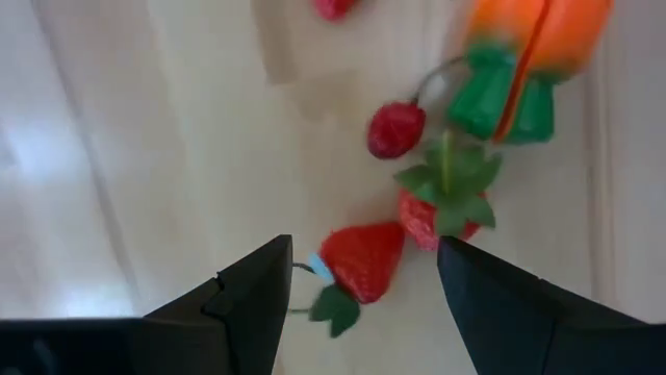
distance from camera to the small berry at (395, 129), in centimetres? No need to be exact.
13 centimetres
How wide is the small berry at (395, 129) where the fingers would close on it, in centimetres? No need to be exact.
2 centimetres
